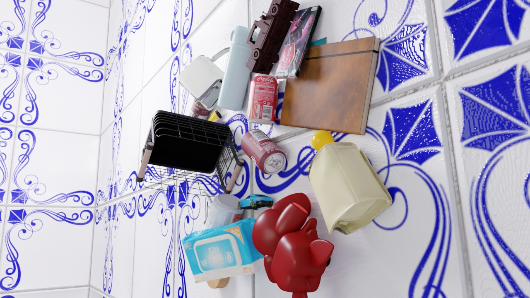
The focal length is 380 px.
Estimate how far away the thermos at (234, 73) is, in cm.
96.1
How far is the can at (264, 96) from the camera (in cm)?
84.8
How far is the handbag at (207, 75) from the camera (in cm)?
106.4
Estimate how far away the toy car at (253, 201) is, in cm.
85.0
